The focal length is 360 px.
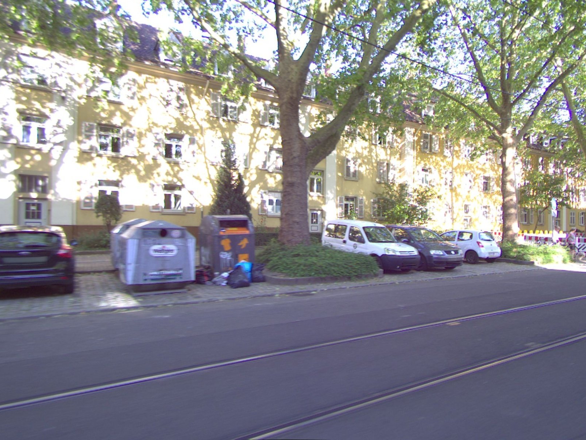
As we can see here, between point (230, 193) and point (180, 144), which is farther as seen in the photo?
point (180, 144)

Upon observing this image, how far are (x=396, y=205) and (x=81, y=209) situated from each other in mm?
20271

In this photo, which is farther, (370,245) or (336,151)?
(336,151)

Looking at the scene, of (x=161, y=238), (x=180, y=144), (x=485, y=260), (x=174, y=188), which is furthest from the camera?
(x=174, y=188)

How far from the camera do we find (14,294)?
24.8 ft

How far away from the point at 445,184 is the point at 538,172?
11454 mm

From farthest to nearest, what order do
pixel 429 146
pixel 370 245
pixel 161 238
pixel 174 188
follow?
1. pixel 429 146
2. pixel 174 188
3. pixel 370 245
4. pixel 161 238

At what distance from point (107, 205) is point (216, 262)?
10.0m

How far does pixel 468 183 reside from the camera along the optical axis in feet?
117

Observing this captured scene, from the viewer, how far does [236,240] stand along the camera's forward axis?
10.1m

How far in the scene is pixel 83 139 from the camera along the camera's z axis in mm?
18952

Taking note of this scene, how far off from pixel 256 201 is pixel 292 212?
12754 mm

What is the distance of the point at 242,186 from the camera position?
2102cm

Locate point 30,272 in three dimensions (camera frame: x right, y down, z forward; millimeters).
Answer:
(-5259, 1021, 7167)

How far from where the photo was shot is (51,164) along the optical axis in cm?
1810

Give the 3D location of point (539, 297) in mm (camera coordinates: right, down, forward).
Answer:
(5325, 1612, 7846)

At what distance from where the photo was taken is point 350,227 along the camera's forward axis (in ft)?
51.4

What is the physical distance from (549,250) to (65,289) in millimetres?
19368

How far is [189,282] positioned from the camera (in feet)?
31.2

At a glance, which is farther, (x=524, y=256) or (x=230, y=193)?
(x=230, y=193)

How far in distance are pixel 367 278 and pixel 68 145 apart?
657 inches

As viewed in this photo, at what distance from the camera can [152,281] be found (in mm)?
8073

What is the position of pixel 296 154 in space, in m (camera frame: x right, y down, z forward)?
(0.13, -2.08, 11.96)
